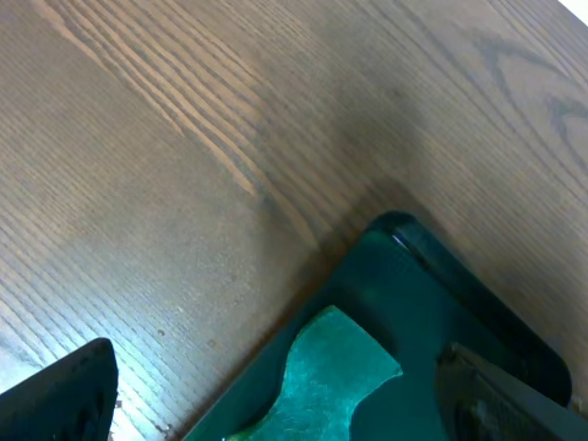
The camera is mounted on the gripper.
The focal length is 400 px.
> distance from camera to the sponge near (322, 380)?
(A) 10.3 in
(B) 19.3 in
(A) 10.3 in
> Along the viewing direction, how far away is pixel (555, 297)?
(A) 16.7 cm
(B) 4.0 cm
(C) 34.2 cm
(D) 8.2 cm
(C) 34.2 cm
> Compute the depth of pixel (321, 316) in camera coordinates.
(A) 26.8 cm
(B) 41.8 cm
(A) 26.8 cm
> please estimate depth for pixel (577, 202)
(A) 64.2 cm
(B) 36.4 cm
(B) 36.4 cm
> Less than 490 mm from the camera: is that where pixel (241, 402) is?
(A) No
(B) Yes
(B) Yes
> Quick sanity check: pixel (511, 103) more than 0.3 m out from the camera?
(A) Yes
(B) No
(A) Yes
